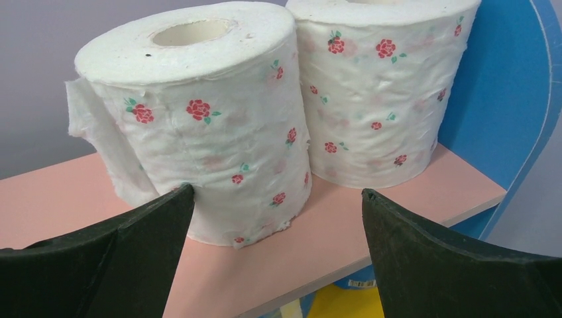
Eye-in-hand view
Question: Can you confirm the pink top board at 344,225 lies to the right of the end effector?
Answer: Yes.

